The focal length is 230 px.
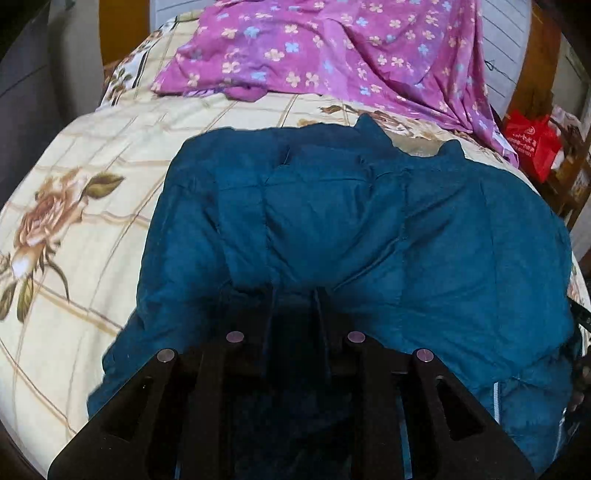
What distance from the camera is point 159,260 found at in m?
0.11

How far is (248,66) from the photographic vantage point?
0.39 meters

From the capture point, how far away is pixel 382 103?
1.886ft

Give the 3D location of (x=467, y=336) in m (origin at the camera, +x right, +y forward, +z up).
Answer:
(0.112, 0.105, -0.061)

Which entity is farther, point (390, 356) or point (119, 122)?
point (119, 122)

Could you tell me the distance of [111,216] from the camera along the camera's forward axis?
0.17 m

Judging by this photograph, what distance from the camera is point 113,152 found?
0.810 feet

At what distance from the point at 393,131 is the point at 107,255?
458mm

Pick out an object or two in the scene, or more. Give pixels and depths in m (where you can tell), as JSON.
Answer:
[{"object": "floral bedsheet", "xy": [74, 222]}, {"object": "blue jacket", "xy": [332, 222], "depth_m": 0.131}]

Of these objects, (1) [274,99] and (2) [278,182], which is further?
(1) [274,99]

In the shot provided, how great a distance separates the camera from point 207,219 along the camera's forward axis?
12.0cm

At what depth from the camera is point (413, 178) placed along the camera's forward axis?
155mm

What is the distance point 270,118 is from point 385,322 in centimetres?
33.4

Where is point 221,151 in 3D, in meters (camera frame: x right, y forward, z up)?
(-0.051, 0.149, 0.065)

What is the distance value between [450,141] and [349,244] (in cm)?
28.2

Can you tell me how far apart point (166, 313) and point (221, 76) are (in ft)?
1.66

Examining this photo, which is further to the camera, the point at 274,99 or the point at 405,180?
the point at 274,99

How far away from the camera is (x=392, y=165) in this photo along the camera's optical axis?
167mm
